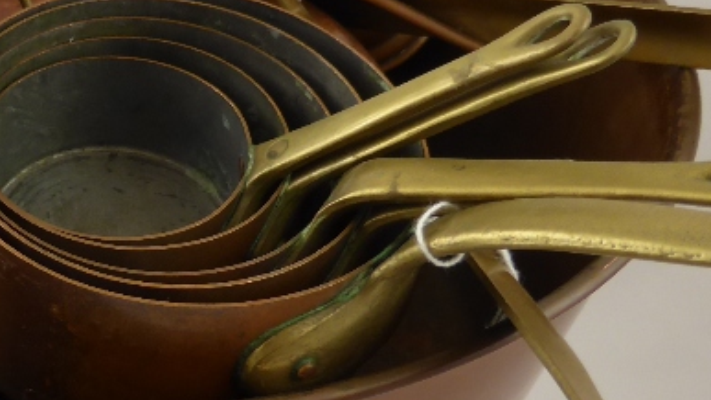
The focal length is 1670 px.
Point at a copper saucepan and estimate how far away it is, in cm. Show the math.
Pixel: (234, 246)
Edges: (57, 268), (631, 37)
Span in the image = √((631 − 57)² + (268 − 37)²) = 619 px
Real span ≈ 15.7 cm
Depth = focal length × real span ÷ span in the image = 1670 × 15.7 ÷ 619 = 42.4 cm
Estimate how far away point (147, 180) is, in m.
0.561
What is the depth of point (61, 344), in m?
0.425
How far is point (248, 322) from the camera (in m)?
0.416
